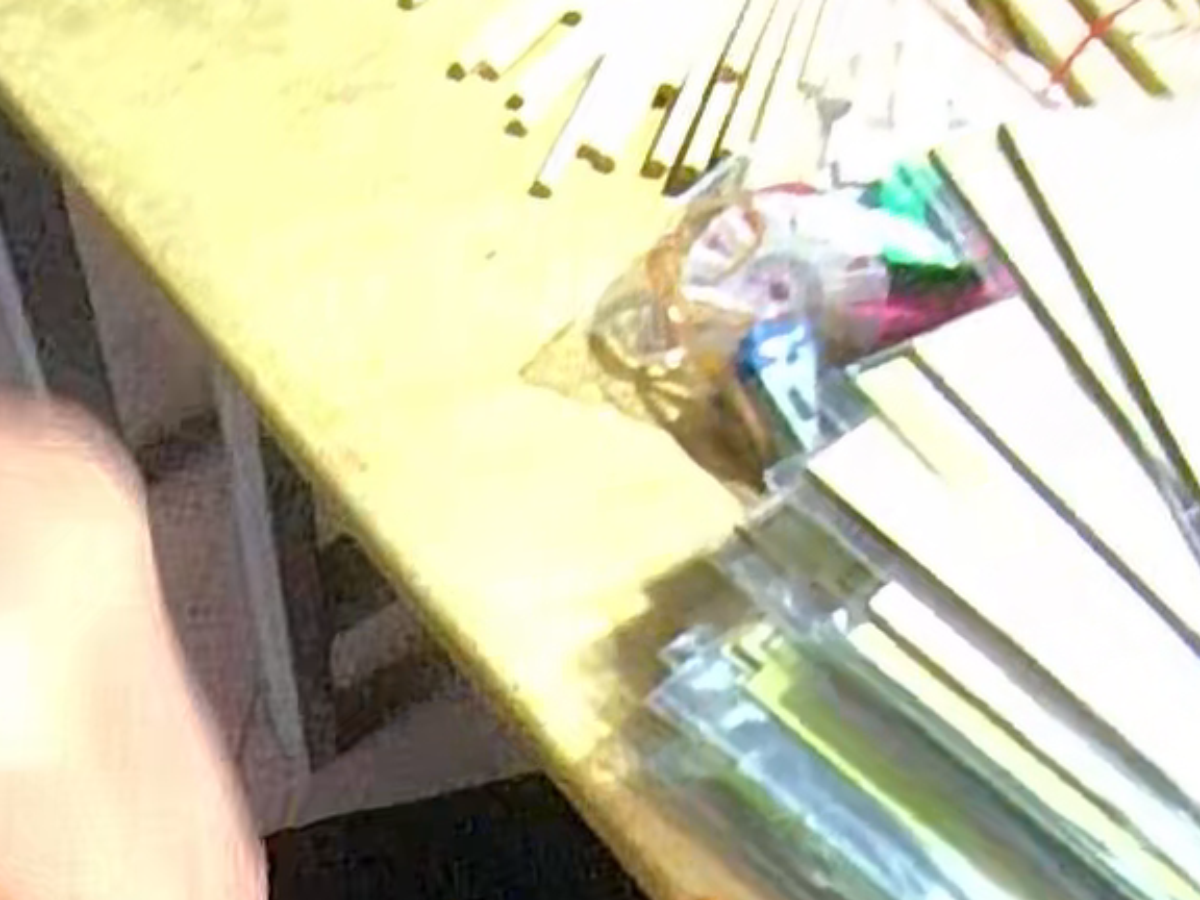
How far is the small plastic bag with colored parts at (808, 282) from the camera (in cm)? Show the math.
Opposite edges: (638, 411), (941, 177)
Physical size: about 7.7 cm
Apparent size = sqrt((941 - 638)^2 + (411 - 177)^2) = 383 px
Focal length: about 1480 px
Depth = focal length * physical size / apparent size = 1480 * 7.7 / 383 = 29.8 cm
